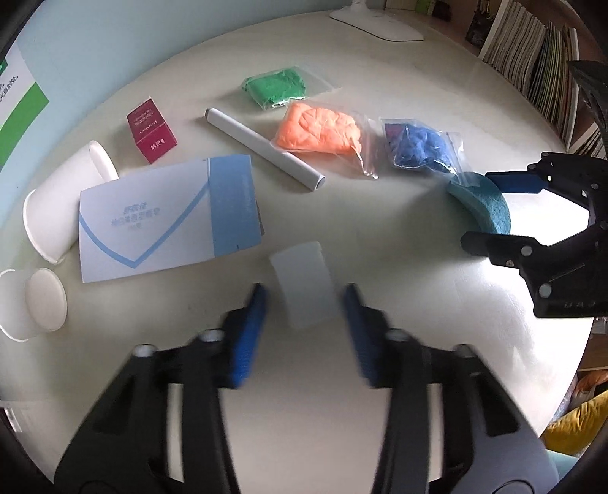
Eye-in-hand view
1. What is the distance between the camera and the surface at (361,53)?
223 millimetres
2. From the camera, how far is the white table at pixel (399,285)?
130 millimetres
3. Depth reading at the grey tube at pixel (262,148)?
158 millimetres
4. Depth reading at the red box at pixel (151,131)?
144 millimetres
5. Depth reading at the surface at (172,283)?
130 millimetres
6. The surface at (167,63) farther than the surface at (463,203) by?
98 millimetres
